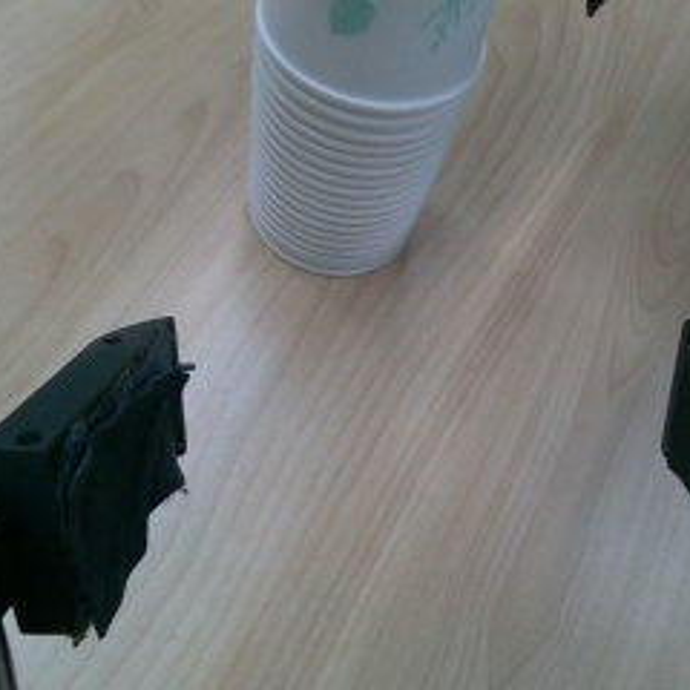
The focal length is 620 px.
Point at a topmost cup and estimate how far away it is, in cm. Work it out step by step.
Pixel: (389, 53)
Opposite edges: (277, 54), (481, 54)
Apparent size = 481 − 277 = 204 px
Real size ≈ 5.8 cm
Distance = focal length × real size ÷ apparent size = 620 × 5.8 ÷ 204 = 17.6 cm
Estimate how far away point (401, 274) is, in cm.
26.7
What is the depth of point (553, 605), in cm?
21.9
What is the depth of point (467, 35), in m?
0.167
